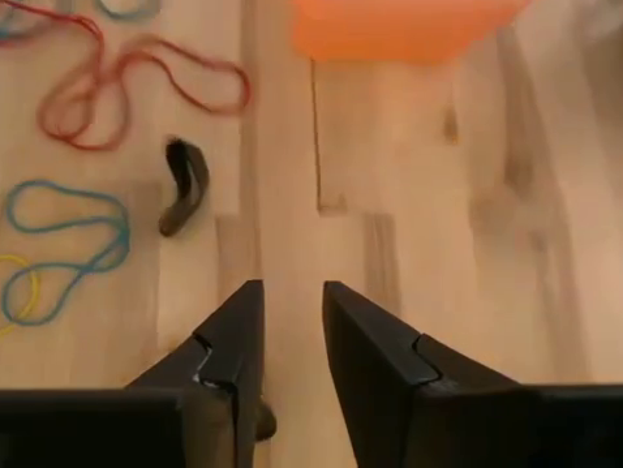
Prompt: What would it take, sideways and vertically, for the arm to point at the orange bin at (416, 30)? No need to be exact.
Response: That's 71 mm right and 76 mm up.

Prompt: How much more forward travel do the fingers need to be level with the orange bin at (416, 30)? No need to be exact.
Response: Close to 152 mm.

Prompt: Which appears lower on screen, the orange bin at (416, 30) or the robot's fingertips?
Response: In the picture, the robot's fingertips appear lower than the orange bin at (416, 30).

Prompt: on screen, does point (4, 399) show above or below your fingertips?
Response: In the picture, point (4, 399) is below the fingertips.

